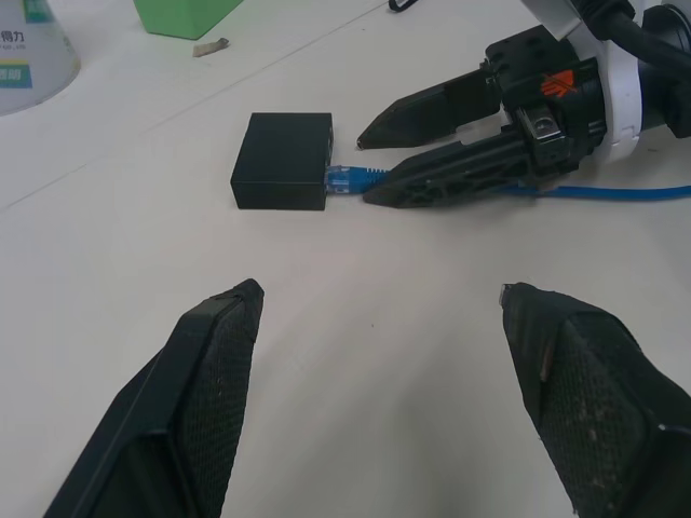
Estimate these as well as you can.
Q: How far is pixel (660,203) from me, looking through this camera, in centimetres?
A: 20.1
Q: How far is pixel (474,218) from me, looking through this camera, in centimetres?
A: 20.0
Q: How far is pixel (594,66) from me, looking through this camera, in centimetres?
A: 16.2
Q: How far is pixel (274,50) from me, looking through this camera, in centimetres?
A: 31.3
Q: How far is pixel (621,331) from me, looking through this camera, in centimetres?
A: 7.0
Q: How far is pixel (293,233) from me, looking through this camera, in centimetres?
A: 20.4
